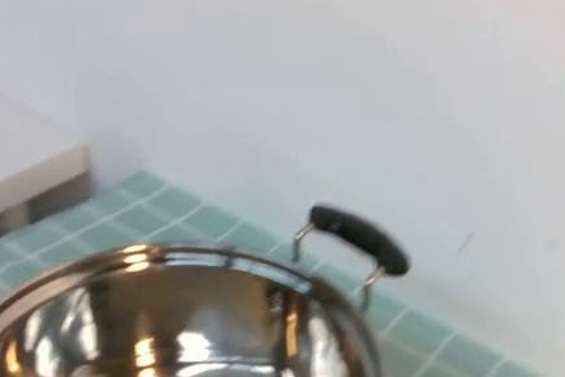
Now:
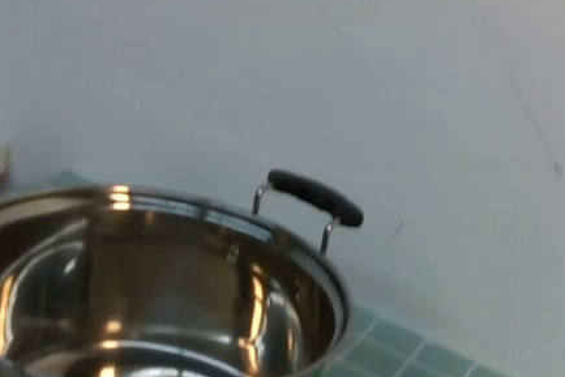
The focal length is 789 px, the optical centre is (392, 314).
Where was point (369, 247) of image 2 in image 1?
[437, 259]
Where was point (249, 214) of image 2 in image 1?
[286, 261]
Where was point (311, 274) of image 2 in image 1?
[349, 337]
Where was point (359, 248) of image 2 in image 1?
[427, 259]
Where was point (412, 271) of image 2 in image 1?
[484, 287]
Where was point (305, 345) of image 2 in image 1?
out of view
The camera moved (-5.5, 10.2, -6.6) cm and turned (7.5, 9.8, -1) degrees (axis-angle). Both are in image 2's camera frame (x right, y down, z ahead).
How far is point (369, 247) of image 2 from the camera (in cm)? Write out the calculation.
Match in image 1: (437, 259)
Lens distortion: small
Without the rotation = (437, 259) rotated by (-7.5, -9.8, 1) degrees = (301, 362)
Parallax in y = 362 - 247 = 115 px
Pixels from centre = 362 - 314 = 48 px
Depth = (focal length * move down - pixels from centre * move ahead) / parallax = (789 * 10.2 - 48 * (-6.6)) / 115 = (8047.8 - (-316.8)) / 115 = 8364.6 / 115 = 72.7 cm
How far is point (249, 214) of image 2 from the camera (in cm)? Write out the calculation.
Match in image 1: (286, 261)
Lens distortion: small
Without the rotation = (286, 261) rotated by (-7.5, -9.8, 1) degrees = (144, 362)
Parallax in y = 362 - 214 = 148 px
Pixels from centre = 362 - 314 = 48 px
Depth = (focal length * move down - pixels from centre * move ahead) / parallax = (789 * 10.2 - 48 * (-6.6)) / 148 = (8047.8 - (-316.8)) / 148 = 8364.6 / 148 = 56.5 cm
